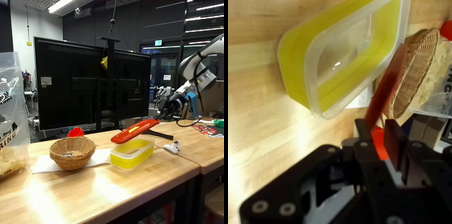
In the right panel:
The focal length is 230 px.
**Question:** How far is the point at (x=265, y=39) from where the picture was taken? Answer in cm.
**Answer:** It's 24.9 centimetres away.

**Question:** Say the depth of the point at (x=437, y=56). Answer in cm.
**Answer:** Depth: 73.6 centimetres.

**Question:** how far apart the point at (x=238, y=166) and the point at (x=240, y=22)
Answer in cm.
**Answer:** Somewhere around 17.2 centimetres.

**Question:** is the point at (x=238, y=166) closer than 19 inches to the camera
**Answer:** Yes

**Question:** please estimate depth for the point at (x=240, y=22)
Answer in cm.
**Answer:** It's 21.9 centimetres away.

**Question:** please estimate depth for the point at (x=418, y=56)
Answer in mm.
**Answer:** It's roughly 577 millimetres from the lens.

